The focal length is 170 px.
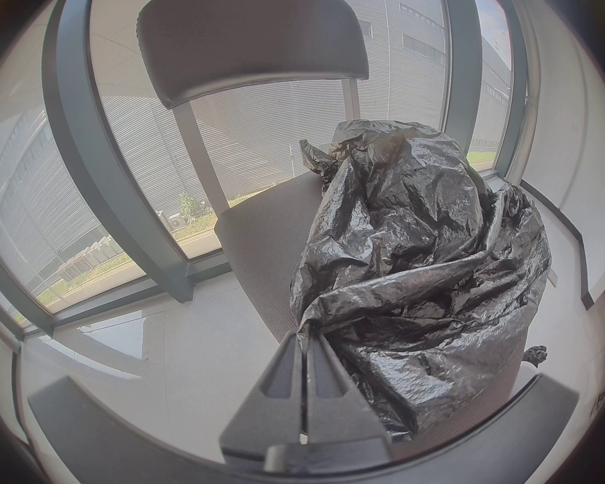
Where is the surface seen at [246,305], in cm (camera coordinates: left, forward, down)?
(20.4, 58.5, 23.3)

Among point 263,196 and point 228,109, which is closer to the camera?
point 263,196

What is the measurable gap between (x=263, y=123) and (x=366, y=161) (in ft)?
1.62

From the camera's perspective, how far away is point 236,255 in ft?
0.59

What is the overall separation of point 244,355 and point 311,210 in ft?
1.63

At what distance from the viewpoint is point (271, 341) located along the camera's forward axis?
1.631 feet

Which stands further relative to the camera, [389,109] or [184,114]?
[389,109]

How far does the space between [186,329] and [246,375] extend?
28.9cm

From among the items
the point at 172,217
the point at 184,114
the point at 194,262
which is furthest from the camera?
the point at 194,262

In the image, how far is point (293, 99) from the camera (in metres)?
0.53

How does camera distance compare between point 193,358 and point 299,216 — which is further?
point 193,358

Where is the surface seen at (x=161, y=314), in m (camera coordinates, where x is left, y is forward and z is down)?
(0.578, 0.545, 0.301)

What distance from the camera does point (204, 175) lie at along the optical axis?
0.22 metres

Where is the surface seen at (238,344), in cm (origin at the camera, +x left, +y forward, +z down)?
(20.4, 48.2, 32.9)

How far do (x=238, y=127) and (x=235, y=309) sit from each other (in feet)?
2.16

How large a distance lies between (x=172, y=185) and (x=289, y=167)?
16.40 inches

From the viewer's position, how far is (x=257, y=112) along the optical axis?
0.52 metres

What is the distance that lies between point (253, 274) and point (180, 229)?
604 mm

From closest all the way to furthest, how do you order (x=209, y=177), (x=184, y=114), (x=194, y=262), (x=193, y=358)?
(x=184, y=114)
(x=209, y=177)
(x=193, y=358)
(x=194, y=262)

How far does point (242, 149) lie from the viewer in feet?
1.73

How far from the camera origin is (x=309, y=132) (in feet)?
1.86

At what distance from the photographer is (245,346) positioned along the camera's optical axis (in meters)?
0.48
